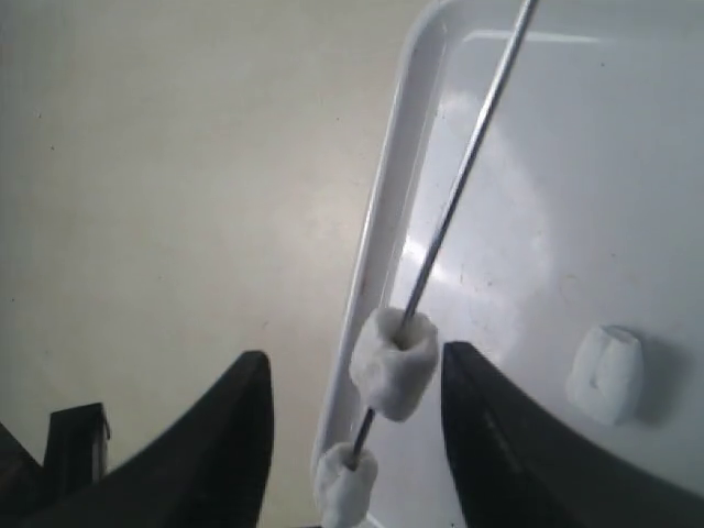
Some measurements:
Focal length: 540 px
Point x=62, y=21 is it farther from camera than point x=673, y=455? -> Yes
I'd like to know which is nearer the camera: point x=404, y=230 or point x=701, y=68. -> Point x=701, y=68
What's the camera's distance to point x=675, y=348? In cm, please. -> 17.3cm
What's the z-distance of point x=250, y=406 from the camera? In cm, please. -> 9.7cm
